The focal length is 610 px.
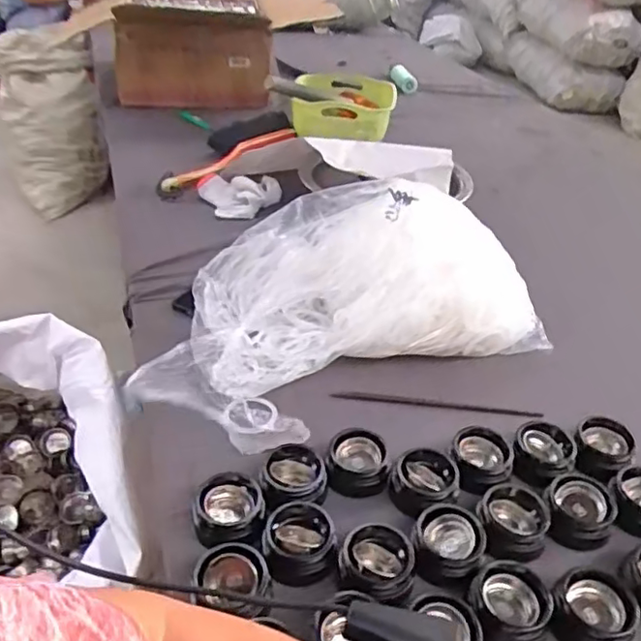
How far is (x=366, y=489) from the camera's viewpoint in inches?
23.53

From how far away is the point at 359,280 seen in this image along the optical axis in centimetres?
71.1

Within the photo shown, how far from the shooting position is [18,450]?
0.982 m

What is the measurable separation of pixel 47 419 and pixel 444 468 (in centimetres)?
73.1

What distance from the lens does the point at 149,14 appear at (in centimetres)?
144.3

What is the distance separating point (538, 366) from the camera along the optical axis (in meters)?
0.922

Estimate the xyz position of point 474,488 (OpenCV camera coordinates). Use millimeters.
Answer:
(152, 165, 598)

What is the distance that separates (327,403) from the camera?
2.363 feet

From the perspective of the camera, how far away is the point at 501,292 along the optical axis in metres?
0.728

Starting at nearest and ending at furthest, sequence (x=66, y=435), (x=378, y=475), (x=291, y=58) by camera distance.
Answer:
(x=378, y=475)
(x=66, y=435)
(x=291, y=58)

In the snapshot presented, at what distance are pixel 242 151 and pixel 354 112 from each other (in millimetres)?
295

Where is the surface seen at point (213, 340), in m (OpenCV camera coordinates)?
(-0.125, 0.023, 0.713)

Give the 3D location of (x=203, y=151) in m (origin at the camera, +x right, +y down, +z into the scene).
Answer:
(-0.279, -0.404, 1.456)

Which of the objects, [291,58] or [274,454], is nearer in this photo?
[274,454]

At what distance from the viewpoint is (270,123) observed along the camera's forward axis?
1.497 m

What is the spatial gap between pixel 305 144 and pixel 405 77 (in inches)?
33.30

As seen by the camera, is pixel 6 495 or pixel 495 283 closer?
pixel 495 283

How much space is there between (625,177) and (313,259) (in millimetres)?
1224

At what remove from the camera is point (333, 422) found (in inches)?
28.34

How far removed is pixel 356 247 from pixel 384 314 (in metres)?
0.119

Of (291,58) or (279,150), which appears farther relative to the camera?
(291,58)

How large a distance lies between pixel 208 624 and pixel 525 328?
21.19 inches

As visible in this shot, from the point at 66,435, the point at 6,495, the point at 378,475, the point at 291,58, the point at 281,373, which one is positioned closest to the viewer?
the point at 378,475
